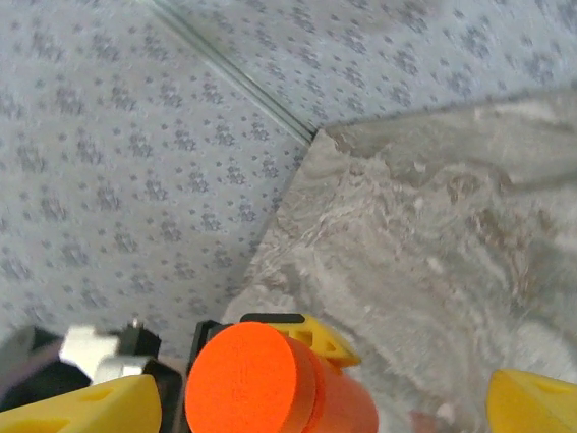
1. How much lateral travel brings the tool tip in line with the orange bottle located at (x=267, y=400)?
left: 20 millimetres
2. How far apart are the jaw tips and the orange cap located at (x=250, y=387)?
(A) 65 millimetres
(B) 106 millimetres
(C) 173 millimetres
A
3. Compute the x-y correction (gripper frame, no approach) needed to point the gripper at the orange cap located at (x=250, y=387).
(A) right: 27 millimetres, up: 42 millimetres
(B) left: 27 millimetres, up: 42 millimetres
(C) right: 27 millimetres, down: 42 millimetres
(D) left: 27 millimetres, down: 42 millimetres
D
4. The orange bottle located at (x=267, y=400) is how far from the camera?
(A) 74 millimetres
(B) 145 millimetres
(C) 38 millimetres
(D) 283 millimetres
B
